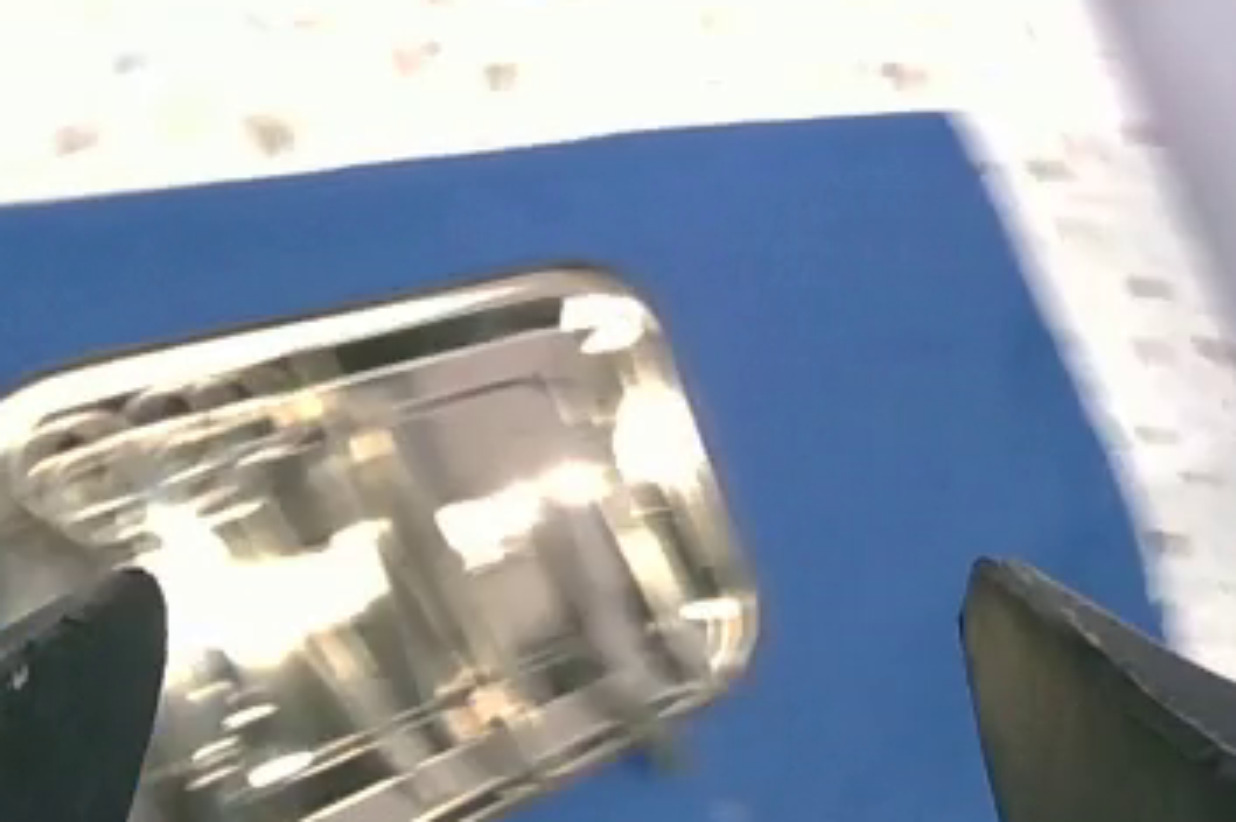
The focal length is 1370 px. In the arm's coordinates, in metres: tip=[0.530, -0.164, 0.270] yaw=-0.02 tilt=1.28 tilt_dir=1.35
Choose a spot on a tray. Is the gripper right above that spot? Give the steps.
Tray: pixel (723, 554)
Where the gripper would land: (36, 758)
Error right in the picture ≈ 0.217 m
Error up in the picture ≈ 0.080 m
Picture right, in the arm's axes = (cos(yaw), sin(yaw)) = (cos(-0.02), sin(-0.02)) = (1.000, -0.020)
Picture up, in the arm's axes = (-sin(yaw), cos(yaw)) = (0.020, 1.000)
Move = error right × picture right + error up × picture up = 0.217 × (1.000, -0.020) + 0.080 × (0.020, 1.000) = (0.219, 0.076) m
Target = tip + move = (0.530, -0.164) + (0.219, 0.076) = (0.749, -0.088) m
Distance to move = √(0.219² + 0.076²) = 0.232 m
Lined up (within 0.02 m)? 0.232 ≥ 0.02, so no
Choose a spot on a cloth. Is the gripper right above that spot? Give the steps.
Cloth: pixel (898, 344)
Where the gripper would land: (36, 758)
Error right in the picture ≈ 0.311 m
Error up in the picture ≈ 0.180 m
Picture right, in the arm's axes = (cos(yaw), sin(yaw)) = (cos(-0.02), sin(-0.02)) = (1.000, -0.020)
Picture up, in the arm's axes = (-sin(yaw), cos(yaw)) = (0.020, 1.000)
Move = error right × picture right + error up × picture up = 0.311 × (1.000, -0.020) + 0.180 × (0.020, 1.000) = (0.315, 0.174) m
Target = tip + move = (0.530, -0.164) + (0.315, 0.174) = (0.845, 0.010) m
Distance to move = √(0.315² + 0.174²) = 0.360 m
Lined up (within 0.02 m)? 0.360 ≥ 0.02, so no
